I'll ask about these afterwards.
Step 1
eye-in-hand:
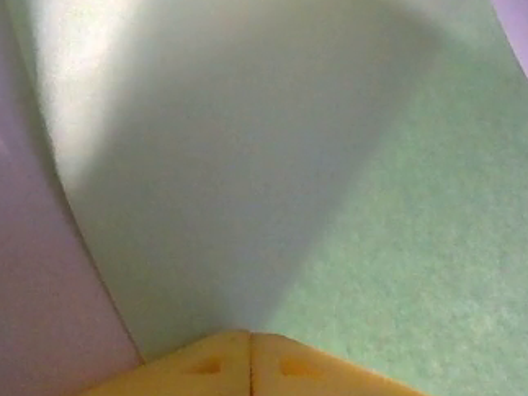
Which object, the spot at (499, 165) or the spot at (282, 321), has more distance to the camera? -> The spot at (499, 165)
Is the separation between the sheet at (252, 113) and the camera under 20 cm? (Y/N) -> Y
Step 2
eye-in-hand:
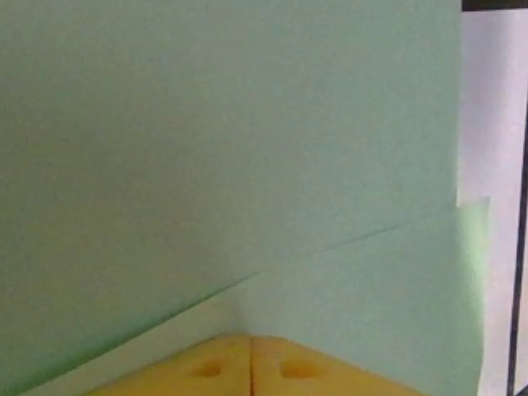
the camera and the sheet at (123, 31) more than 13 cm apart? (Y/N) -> N
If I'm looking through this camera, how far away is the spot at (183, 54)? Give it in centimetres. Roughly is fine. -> 8 cm
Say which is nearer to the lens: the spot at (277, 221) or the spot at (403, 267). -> The spot at (277, 221)
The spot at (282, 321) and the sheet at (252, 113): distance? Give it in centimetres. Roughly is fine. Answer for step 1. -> 3 cm
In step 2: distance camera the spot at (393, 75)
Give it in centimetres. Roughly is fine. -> 11 cm
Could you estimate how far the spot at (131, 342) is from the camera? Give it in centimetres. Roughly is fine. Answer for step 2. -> 8 cm
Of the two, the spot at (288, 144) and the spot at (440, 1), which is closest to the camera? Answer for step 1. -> The spot at (288, 144)
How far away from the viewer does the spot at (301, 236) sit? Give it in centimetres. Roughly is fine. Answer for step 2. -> 10 cm
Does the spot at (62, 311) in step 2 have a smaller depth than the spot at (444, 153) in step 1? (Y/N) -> Y
